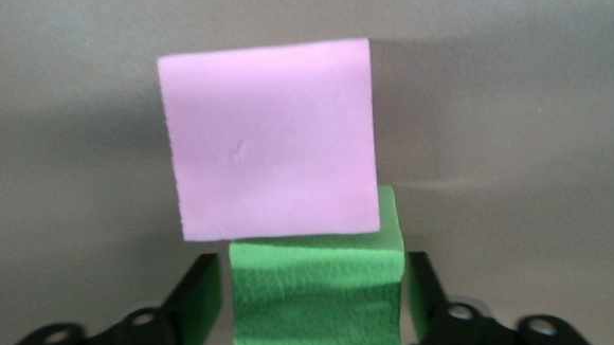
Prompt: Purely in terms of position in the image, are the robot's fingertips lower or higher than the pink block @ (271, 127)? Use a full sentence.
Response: The robot's fingertips are lower in the image.

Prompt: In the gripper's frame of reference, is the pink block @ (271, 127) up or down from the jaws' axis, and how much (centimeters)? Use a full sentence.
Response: In end-effector coordinates, the vertical delta from the gripper's pointing axis to the pink block @ (271, 127) is 6.2 cm up.

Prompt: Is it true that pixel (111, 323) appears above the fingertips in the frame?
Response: No.

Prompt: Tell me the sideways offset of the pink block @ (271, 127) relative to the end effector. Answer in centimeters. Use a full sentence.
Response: The off-center distance of the pink block @ (271, 127) from the gripper centerline is 0.9 cm left.

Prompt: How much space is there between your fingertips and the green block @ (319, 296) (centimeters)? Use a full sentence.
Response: Measured from the fingertips, the green block @ (319, 296) is 3.8 cm away.

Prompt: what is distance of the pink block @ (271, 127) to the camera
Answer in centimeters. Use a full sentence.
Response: The image puts the pink block @ (271, 127) at a depth of 11.4 cm.

